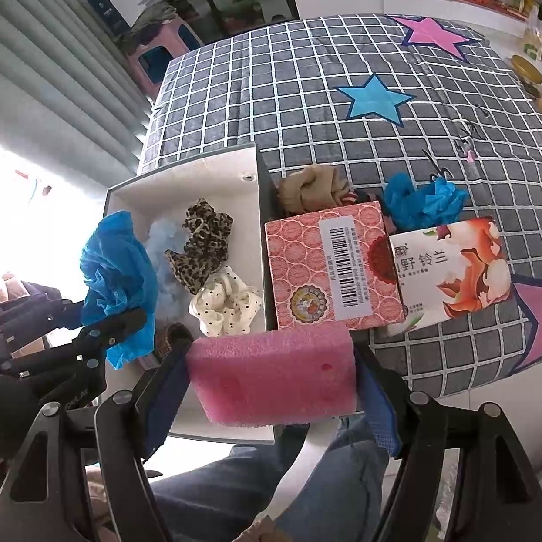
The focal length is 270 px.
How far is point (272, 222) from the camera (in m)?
0.172
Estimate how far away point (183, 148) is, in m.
0.393
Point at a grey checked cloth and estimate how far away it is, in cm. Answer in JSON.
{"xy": [262, 87], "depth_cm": 38.4}
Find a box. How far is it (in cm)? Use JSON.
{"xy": [453, 271], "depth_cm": 20.9}
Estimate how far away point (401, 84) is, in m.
0.330
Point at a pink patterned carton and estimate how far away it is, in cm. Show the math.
Pixel: (330, 260)
Opposite edges: (272, 280), (393, 261)
Size in pixels = √((393 - 272)² + (280 - 261)²) = 122 px
Real size ≈ 7.4 cm
Depth = focal length × real size / size in pixels = 270 × 7.4 / 122 = 16.4 cm
